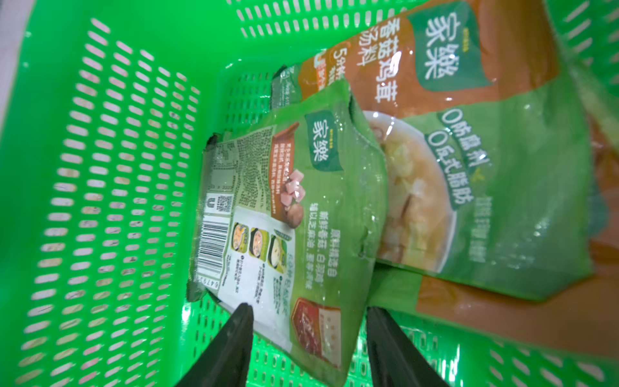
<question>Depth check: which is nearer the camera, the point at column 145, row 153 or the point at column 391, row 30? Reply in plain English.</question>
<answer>Between the point at column 145, row 153 and the point at column 391, row 30, the one more in the foreground is the point at column 391, row 30.</answer>
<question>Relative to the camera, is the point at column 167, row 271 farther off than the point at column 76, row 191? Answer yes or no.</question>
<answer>Yes</answer>
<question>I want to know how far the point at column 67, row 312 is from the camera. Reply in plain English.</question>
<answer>The point at column 67, row 312 sits 11.7 cm from the camera.</answer>
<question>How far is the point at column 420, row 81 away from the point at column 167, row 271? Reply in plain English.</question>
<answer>The vector from the point at column 420, row 81 to the point at column 167, row 271 has a length of 20.1 cm.</answer>
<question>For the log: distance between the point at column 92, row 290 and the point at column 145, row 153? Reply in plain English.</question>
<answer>Straight-line distance, the point at column 92, row 290 to the point at column 145, row 153: 8.2 cm.</answer>
